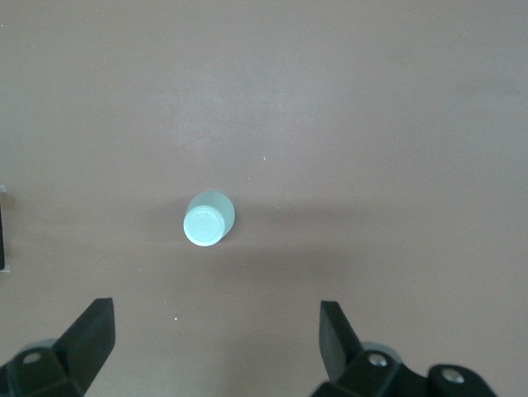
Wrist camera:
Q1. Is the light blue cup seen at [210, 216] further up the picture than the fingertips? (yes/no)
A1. Yes

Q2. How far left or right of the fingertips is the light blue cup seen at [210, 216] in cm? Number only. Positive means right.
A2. -3.1

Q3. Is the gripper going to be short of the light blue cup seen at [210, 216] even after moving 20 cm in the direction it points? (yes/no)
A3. Yes

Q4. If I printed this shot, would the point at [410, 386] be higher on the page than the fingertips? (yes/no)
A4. No

